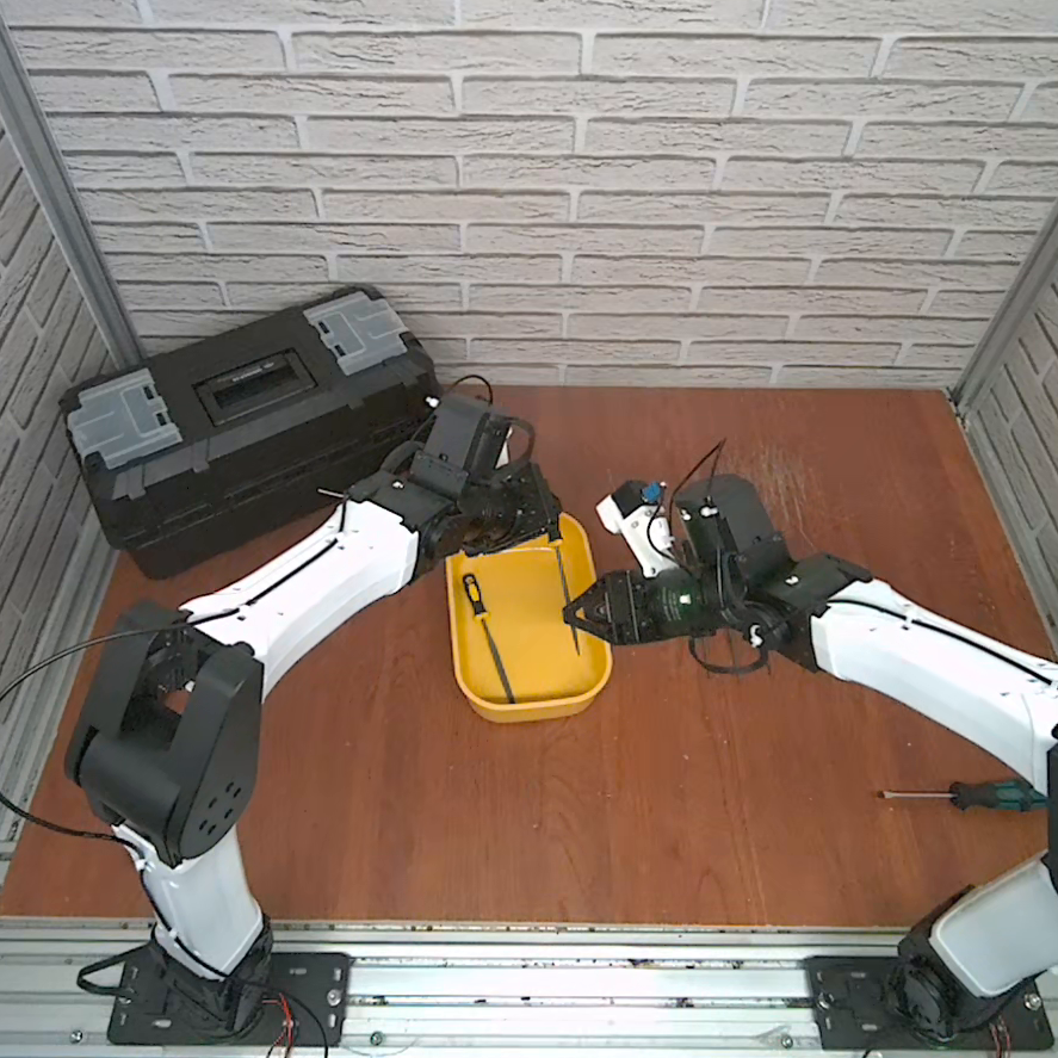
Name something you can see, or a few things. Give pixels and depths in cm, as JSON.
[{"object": "black plastic toolbox", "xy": [183, 458], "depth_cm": 92.9}]
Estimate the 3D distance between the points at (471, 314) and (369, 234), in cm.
17.7
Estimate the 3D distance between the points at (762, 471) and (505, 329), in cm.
39.8
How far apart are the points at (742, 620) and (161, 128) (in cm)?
82.1
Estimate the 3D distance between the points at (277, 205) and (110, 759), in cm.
74.4
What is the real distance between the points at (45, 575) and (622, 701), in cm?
69.1
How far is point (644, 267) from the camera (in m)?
1.122
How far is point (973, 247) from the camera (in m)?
1.094
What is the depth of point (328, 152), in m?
0.996
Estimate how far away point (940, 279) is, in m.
1.129
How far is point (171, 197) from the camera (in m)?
1.040
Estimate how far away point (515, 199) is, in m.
1.043
